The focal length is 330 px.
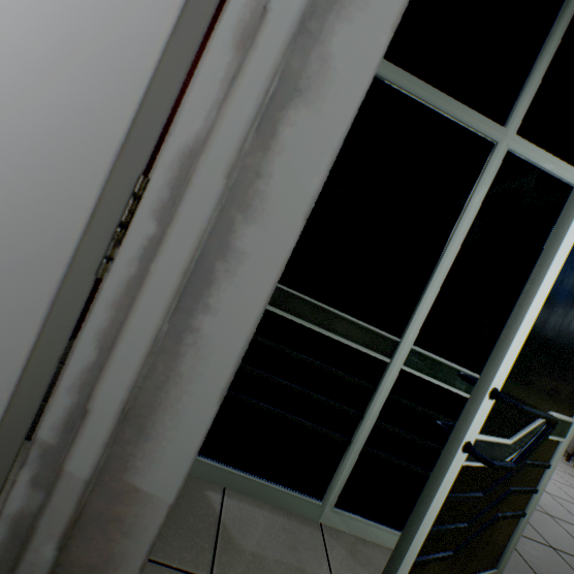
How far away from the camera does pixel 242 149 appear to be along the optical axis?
1.57 ft

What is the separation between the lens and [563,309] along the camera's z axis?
131 cm

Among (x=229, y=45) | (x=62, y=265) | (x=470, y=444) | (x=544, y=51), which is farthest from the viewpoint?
(x=544, y=51)

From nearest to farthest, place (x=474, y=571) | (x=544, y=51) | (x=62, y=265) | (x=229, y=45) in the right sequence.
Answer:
(x=62, y=265) < (x=229, y=45) < (x=544, y=51) < (x=474, y=571)

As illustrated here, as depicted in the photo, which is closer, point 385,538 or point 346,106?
point 346,106

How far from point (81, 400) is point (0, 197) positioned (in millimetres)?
323

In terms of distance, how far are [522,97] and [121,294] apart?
1.86 meters

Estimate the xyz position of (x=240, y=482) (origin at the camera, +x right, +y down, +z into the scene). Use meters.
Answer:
(-0.22, 0.91, 1.59)

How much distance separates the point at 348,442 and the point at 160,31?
1.68m

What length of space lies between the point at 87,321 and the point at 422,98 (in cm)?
157

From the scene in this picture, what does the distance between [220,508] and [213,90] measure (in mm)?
1585

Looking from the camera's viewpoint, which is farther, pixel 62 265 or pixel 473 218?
pixel 473 218

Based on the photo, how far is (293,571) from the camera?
4.37 feet

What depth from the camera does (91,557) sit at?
0.58 meters

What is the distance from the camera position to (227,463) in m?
1.61

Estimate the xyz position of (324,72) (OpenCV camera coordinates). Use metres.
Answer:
(0.06, -0.34, 0.50)

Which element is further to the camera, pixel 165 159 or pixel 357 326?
pixel 357 326

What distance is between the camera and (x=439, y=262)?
5.03 ft

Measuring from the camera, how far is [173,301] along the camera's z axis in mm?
503

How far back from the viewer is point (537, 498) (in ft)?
5.68

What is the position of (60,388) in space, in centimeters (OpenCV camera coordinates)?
(-36, 16, 54)

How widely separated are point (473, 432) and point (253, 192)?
3.98 ft

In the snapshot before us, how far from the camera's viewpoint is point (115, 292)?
524 mm
